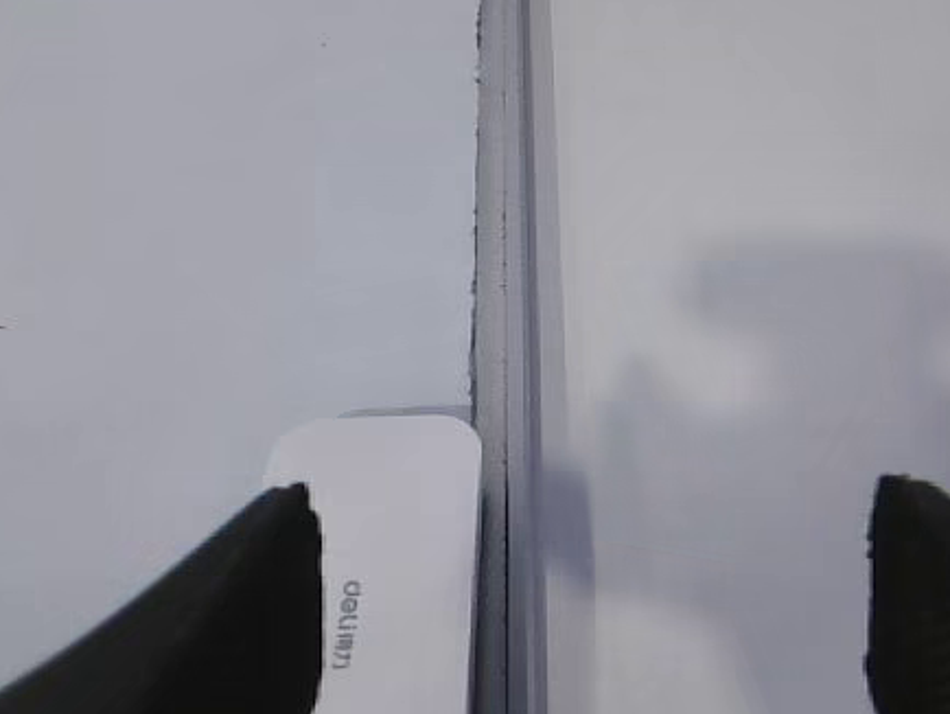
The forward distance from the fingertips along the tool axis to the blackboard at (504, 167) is 295 mm.
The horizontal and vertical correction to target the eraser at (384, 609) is 49 mm left and 101 mm down.
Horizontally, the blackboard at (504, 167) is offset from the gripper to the left.
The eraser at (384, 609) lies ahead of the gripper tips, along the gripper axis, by 116 mm.
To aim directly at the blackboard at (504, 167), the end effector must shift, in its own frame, down.
